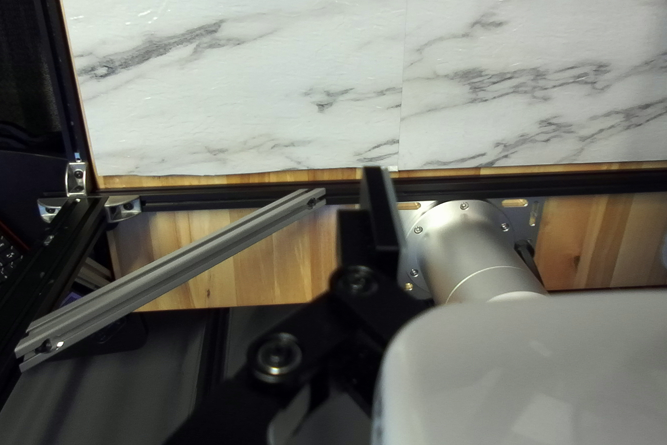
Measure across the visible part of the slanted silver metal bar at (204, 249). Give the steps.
Physical size ≈ 29.2 cm
Endpoints: (15, 353), (317, 188)
Apparent size = sqrt((317 - 15)^2 + (353 - 188)^2) = 344 px
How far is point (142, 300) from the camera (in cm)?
39.9
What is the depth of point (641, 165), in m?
0.572
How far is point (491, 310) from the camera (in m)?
0.076
